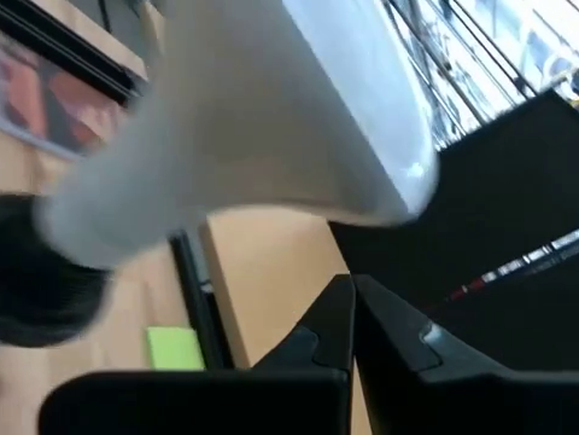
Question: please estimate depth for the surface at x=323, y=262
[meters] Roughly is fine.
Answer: 1.07 metres

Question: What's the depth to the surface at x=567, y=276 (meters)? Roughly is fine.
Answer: 0.98 metres

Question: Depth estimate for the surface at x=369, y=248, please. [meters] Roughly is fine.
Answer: 1.25 metres

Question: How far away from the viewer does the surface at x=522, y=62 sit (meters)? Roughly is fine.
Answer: 3.62 metres

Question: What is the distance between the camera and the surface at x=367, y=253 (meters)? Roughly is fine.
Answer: 1.25 metres

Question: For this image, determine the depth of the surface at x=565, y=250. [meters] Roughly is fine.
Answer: 1.00 metres

